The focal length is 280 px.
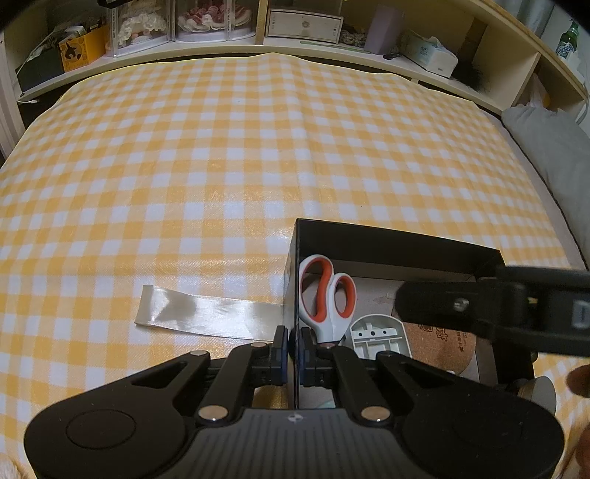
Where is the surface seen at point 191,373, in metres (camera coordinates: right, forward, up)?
(-0.033, 0.079, -0.033)

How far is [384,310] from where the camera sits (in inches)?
9.07

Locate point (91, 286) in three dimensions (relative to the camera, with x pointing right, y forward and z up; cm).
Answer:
(-17.6, 19.1, -1.5)

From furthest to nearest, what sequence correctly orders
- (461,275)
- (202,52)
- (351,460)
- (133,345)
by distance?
(202,52)
(461,275)
(133,345)
(351,460)

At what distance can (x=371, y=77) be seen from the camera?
43.6 centimetres

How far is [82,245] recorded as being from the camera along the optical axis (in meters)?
0.20

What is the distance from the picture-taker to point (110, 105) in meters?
0.30

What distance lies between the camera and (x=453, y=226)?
0.970ft

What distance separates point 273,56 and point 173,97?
209mm

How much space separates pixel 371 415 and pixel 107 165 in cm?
34.0

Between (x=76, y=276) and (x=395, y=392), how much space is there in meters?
0.26

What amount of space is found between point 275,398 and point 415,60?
801 millimetres

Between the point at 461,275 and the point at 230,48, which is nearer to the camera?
the point at 461,275

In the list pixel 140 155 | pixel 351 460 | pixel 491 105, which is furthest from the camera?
pixel 491 105

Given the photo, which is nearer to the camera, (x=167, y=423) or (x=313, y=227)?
(x=167, y=423)

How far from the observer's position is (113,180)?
0.24 m

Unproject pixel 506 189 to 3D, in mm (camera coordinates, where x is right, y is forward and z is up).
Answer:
(369, 359, 139)

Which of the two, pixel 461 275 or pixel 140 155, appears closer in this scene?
pixel 461 275

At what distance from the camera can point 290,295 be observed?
170 mm

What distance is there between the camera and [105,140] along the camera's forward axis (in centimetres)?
26.5

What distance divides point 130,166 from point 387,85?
47.1 cm

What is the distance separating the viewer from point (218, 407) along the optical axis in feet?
0.20

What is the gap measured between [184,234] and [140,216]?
0.05 m
